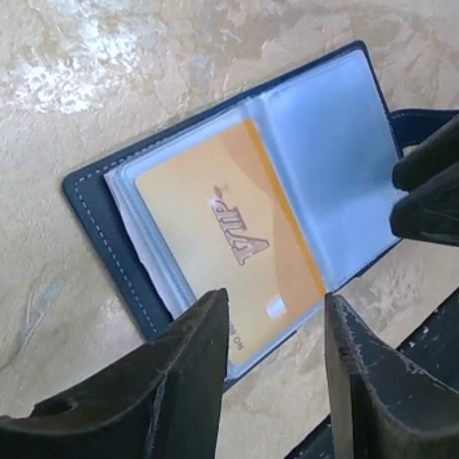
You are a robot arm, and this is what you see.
[request] depth of the yellow card at <216, 200>
I need it in m.
[reply] 0.197 m.
[request] How big is the yellow card at <216, 200> along its longest side? I need it in m.
[reply] 0.084 m.
